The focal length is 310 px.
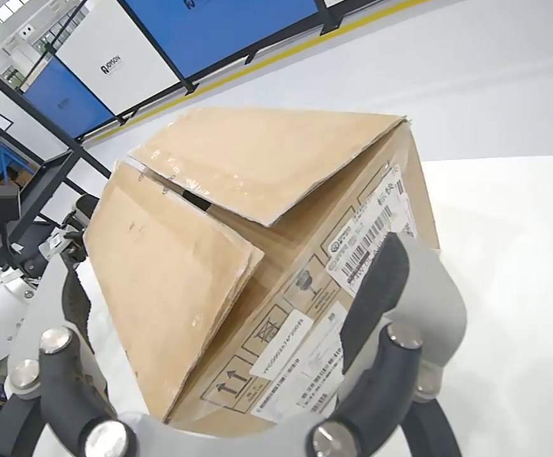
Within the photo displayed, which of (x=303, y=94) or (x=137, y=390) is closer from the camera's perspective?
(x=137, y=390)

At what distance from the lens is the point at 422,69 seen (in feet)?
4.784

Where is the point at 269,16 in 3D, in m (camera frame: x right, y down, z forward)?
(-0.053, -1.537, 2.226)

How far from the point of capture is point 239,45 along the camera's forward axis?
2.500m

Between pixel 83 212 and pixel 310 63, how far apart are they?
196.8cm

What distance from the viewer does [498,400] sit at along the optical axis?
23.4 centimetres

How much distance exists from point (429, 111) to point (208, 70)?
7.202ft

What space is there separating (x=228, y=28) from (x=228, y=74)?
1.341 feet

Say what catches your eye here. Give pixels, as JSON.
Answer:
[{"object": "box", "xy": [218, 217]}]

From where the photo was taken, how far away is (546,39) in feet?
3.951

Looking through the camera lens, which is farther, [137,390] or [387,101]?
[387,101]

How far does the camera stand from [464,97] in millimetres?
1244

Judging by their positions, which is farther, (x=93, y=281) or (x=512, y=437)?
(x=93, y=281)

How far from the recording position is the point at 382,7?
1962 millimetres

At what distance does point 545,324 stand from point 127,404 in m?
0.461

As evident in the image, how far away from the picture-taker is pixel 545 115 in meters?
1.040

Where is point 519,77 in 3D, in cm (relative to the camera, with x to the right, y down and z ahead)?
(88.0, -54.0, 117.1)

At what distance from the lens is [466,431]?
0.233m
